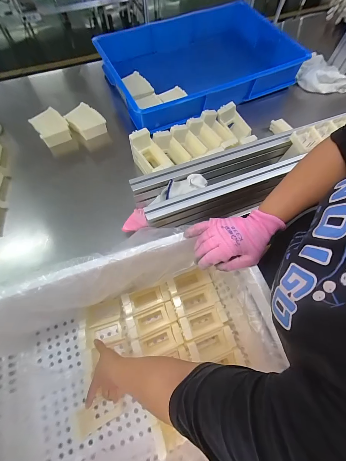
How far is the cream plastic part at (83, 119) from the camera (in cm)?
63.8
